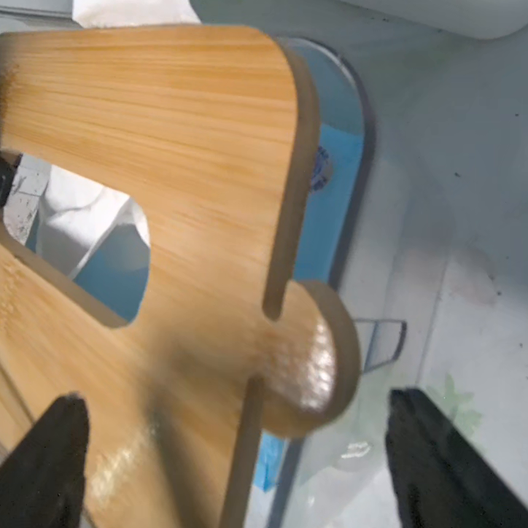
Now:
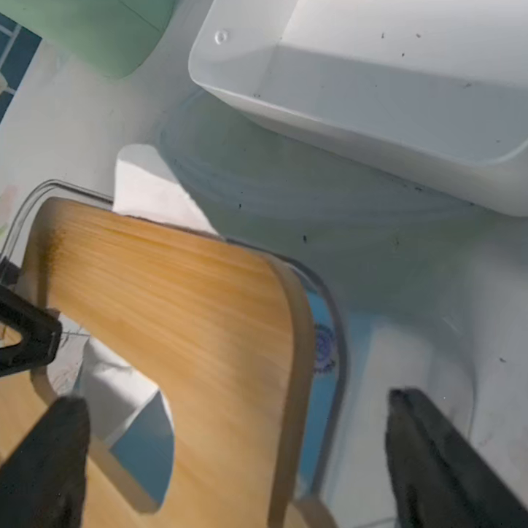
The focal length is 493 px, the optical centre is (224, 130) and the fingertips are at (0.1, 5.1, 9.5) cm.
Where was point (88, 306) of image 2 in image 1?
[46, 135]
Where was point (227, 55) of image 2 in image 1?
out of view
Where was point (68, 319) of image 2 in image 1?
[24, 156]
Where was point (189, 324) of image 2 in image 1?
[168, 123]
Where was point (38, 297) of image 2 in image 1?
out of view
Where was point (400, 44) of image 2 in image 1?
out of view
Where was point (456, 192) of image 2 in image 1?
[426, 17]
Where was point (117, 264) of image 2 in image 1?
[80, 82]
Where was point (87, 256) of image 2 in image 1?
[43, 83]
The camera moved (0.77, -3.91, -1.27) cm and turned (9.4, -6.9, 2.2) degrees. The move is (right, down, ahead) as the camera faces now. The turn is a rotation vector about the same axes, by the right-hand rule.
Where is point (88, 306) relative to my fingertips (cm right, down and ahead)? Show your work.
Same point in image 1: (46, 135)
Lens distortion: small, but non-square pixels can throw off triangulation
Depth ≈ 18.4 cm
Right of the camera ≈ -5.1 cm
Down from the camera ≈ 6.1 cm
Offset = (right, down, depth) - fingertips = (-5.1, 6.1, 18.4) - (0.1, 5.1, 9.5) = (-5.2, 1.0, 8.9) cm
Between the fingers? no
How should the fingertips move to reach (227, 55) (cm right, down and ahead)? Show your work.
Same point in image 1: out of view, so can't triangulate
Depth ≈ 29.7 cm
Right of the camera ≈ 0.2 cm
Down from the camera ≈ -4.2 cm
Offset = (right, down, depth) - fingertips = (0.2, -4.2, 29.7) - (0.1, 5.1, 9.5) = (0.1, -9.3, 20.2) cm
Between the fingers? no
